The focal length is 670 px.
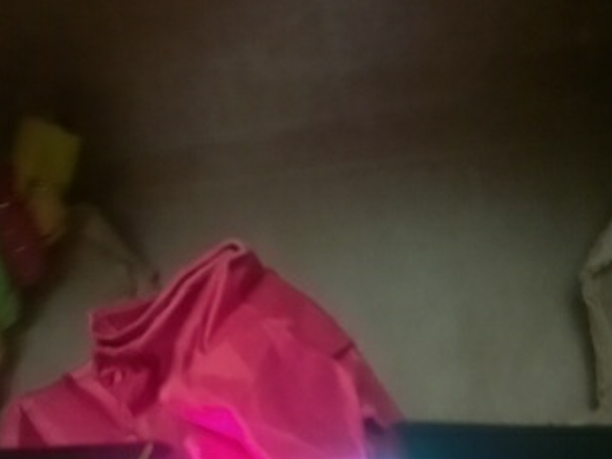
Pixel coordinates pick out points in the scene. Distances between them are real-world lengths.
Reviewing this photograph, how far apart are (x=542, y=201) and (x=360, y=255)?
0.143 ft

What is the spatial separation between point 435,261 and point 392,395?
3.1cm

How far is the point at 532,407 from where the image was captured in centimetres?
14.7

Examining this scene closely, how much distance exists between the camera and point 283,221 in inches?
6.09

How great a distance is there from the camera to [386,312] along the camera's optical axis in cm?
15.0

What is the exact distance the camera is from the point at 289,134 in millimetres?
157

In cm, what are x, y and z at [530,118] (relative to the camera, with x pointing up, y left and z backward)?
(2.6, -5.3, -16.0)

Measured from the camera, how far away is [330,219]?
15.5 centimetres

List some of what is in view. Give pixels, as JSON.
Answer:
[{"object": "red paper", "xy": [231, 405]}]

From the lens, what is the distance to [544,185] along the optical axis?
157 millimetres

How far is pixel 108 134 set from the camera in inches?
5.90

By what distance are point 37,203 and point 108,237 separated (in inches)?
0.84

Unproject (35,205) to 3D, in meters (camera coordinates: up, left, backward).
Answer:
(0.005, 0.054, -0.130)

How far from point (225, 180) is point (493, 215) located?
6.2 centimetres

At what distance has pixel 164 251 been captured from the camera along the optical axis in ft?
0.50
